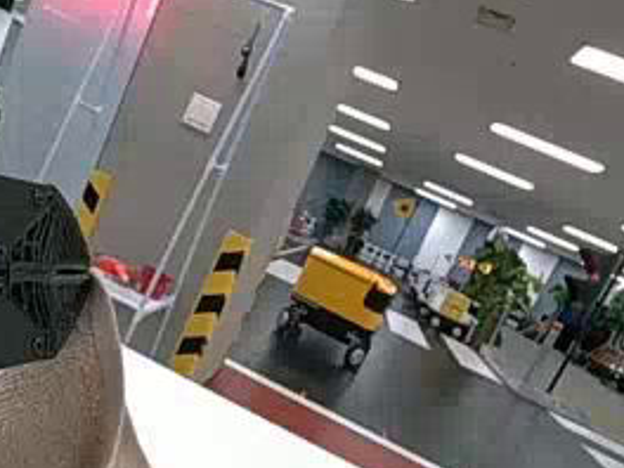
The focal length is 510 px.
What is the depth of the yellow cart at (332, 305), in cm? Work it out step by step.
True size: about 72.0 cm
Opposite edges: (294, 287), (379, 327)
Apparent size = sqrt((379 - 294)^2 + (327 - 287)^2) = 94 px
Distance from the camera = focal length * true size / apparent size = 510 * 72.0 / 94 = 390.6 cm
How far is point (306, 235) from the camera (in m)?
6.881
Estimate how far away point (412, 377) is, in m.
4.632
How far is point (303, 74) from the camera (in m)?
1.872
